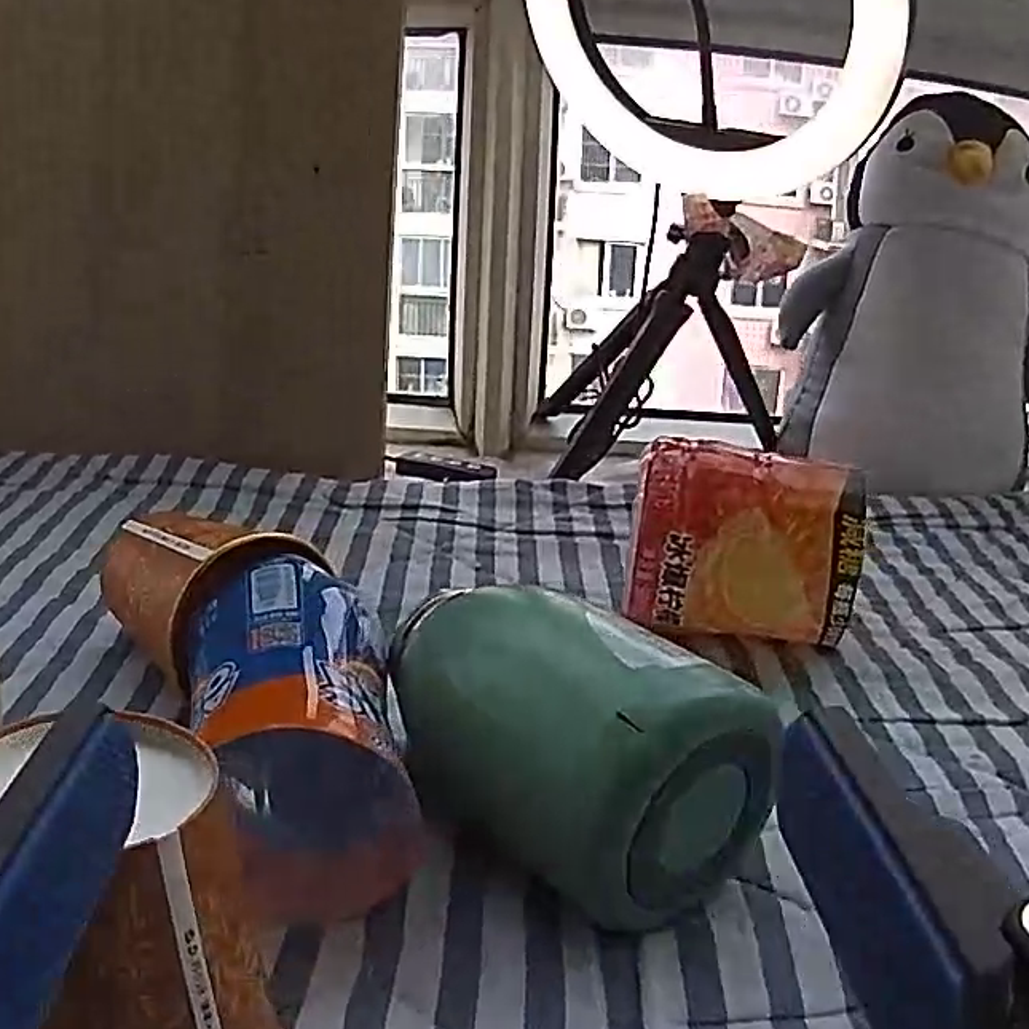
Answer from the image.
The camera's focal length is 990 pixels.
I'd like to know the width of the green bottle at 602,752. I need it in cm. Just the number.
7.1
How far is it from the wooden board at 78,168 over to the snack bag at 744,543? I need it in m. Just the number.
0.503
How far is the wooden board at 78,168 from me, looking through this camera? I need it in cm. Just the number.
62.5
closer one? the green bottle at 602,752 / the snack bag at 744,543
green bottle
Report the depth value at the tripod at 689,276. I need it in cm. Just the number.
60.1
